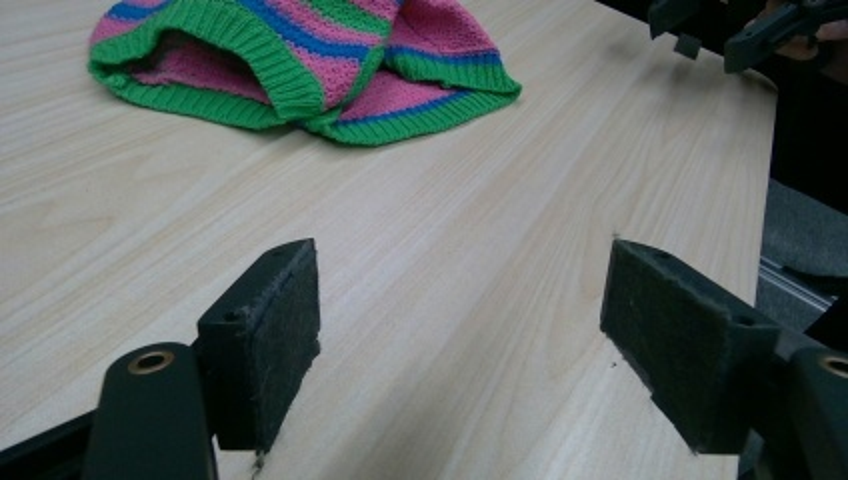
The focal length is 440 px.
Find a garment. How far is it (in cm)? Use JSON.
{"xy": [301, 63], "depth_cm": 21.1}
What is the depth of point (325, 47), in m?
0.220
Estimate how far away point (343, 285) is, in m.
0.167
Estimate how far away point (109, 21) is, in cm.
22.4
